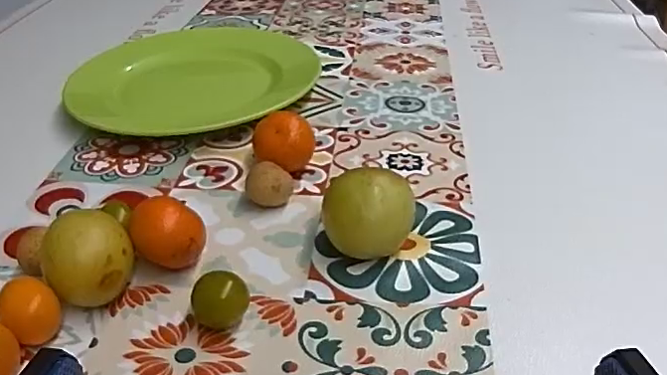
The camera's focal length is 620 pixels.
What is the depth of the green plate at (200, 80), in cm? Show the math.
Actual span ≈ 21.9 cm
Edge pixels: (61, 99), (319, 64)
Apparent span = √((319 − 61)² + (99 − 64)²) = 260 px
Depth = focal length × actual span / apparent span = 620 × 21.9 / 260 = 52.2 cm
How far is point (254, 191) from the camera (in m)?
0.361
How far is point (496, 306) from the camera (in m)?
0.299
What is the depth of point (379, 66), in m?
0.562
